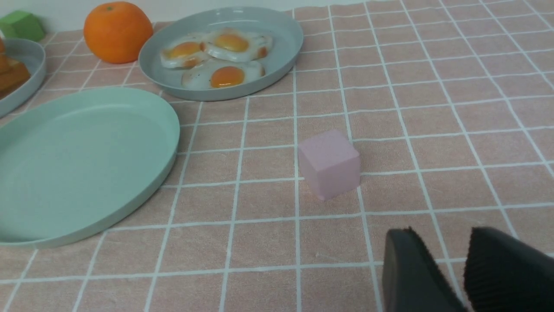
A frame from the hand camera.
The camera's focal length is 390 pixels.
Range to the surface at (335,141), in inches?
Approx. 13.6 in.
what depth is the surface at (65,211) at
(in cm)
Approx. 35.4 cm.
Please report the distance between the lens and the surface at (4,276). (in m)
Approx. 0.309 m.
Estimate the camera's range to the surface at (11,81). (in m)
Approx. 0.497 m.
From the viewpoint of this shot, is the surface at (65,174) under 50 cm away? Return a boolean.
True
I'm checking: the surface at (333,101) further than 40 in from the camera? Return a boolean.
False
